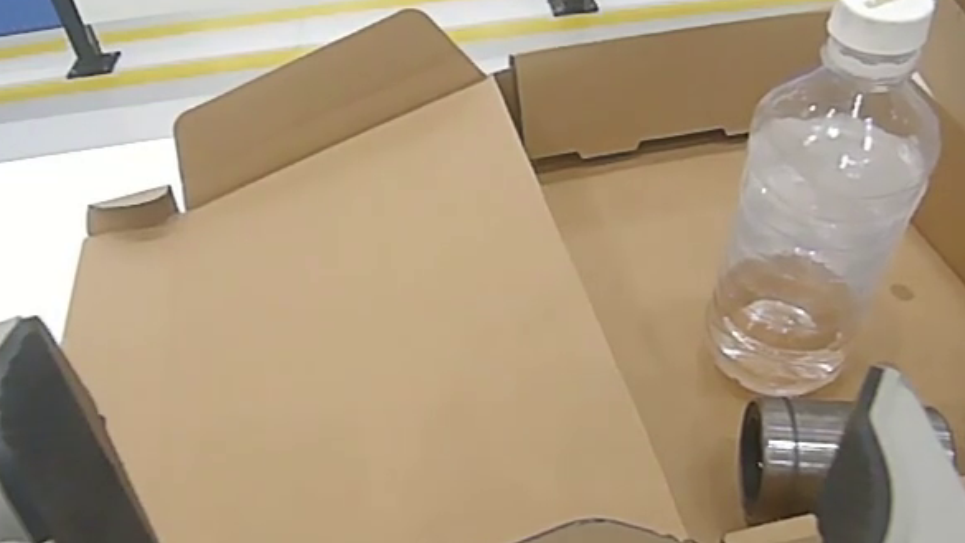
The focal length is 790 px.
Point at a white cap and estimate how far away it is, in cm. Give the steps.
Pixel: (883, 20)
Endpoints: (828, 18), (931, 18)
Apparent size = 931 - 828 = 103 px
True size ≈ 3.1 cm
Depth = focal length · true size / apparent size = 790 · 3.1 / 103 = 23.8 cm
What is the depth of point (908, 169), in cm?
27.3
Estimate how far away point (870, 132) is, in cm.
27.1
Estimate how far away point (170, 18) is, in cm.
229.1
